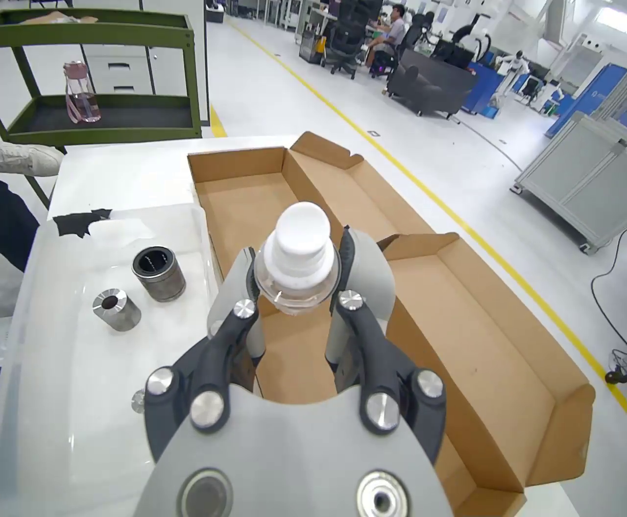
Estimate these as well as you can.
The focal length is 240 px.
Q: quick check: the dark bearing sleeve @ column 159, row 272 or the green shelf cart @ column 144, row 38 closer to cam?
A: The dark bearing sleeve.
Q: I need the width of the small steel bushing @ column 117, row 308. I need it in centimetres.
A: 3.8 cm.
Q: Estimate the actual length of the dark bearing sleeve @ column 159, row 272. I need it in centimetres.
A: 8.1 cm.
Q: Work out how long the small steel bushing @ column 117, row 308 is. I need it in centimetres.
A: 5.9 cm.
